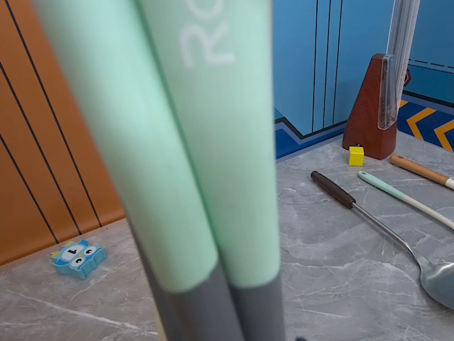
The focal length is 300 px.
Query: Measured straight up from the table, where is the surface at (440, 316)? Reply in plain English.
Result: Its height is 0 millimetres.
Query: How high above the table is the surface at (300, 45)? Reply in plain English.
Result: Its height is 218 millimetres.
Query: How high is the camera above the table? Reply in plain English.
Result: It's 333 millimetres up.
